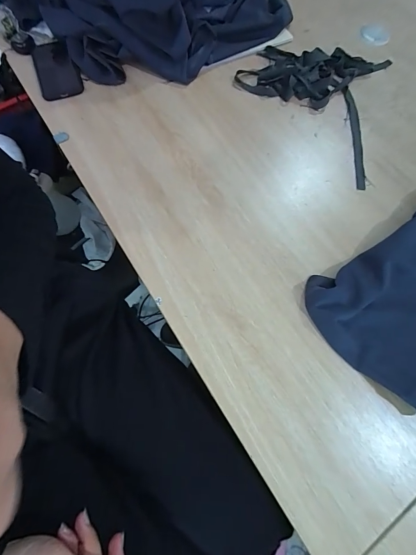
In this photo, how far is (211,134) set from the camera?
52.0 cm

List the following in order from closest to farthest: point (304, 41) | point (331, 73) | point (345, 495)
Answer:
1. point (345, 495)
2. point (331, 73)
3. point (304, 41)

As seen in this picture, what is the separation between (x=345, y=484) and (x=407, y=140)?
54.4cm

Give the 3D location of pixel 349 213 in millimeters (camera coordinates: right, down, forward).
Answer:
(222, -102, 472)

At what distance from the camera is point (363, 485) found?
36.5cm

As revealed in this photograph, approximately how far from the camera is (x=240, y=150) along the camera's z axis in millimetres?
506

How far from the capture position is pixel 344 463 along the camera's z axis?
0.371 m

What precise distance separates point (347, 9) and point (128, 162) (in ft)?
2.048

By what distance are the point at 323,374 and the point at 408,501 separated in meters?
0.147

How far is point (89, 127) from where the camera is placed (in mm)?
517

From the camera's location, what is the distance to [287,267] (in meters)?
0.442

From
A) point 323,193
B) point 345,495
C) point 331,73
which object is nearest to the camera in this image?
point 345,495

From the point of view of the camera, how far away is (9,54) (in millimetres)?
563

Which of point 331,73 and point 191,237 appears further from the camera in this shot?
point 331,73

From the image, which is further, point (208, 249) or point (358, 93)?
point (358, 93)

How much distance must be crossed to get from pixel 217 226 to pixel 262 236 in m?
0.069

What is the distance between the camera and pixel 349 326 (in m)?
0.398

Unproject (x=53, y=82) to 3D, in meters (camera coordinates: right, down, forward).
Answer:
(-0.303, -0.382, 0.548)

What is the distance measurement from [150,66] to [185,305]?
1.589ft

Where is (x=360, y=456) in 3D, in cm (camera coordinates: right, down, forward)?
(17.5, 20.4, 37.4)

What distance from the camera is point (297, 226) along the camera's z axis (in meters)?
0.460

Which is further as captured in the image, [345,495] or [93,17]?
[93,17]

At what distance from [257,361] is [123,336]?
18.2 cm
